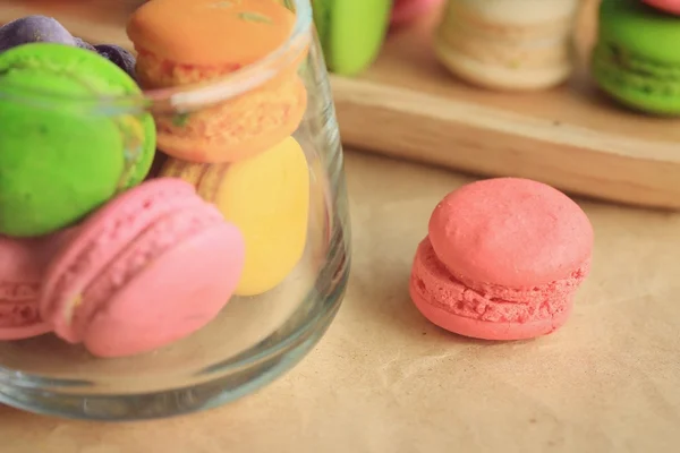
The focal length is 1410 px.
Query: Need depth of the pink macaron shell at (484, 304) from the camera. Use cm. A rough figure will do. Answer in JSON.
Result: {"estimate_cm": 37}
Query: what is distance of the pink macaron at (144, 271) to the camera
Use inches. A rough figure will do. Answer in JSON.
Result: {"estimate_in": 12}
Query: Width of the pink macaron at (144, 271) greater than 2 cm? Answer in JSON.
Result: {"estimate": true}
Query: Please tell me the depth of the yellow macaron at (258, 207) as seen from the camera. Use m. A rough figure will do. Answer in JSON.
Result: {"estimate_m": 0.34}
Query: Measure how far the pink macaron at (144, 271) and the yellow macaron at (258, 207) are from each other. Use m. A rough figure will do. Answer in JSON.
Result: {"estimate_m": 0.04}
